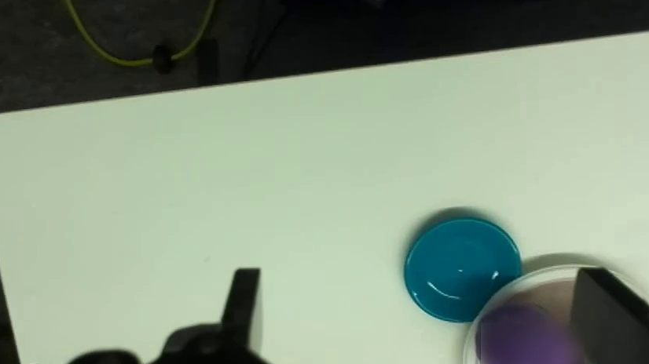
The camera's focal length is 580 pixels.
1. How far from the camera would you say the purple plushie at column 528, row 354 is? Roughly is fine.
0.45 meters
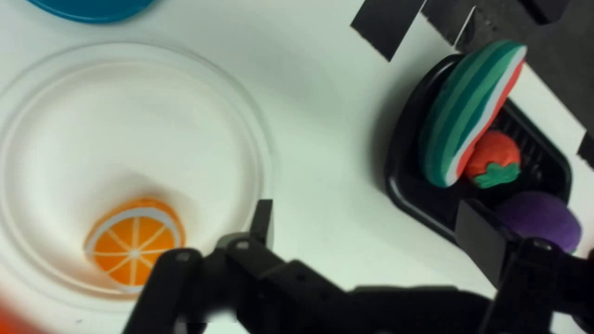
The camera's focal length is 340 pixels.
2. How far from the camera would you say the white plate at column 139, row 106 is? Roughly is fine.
0.23 meters
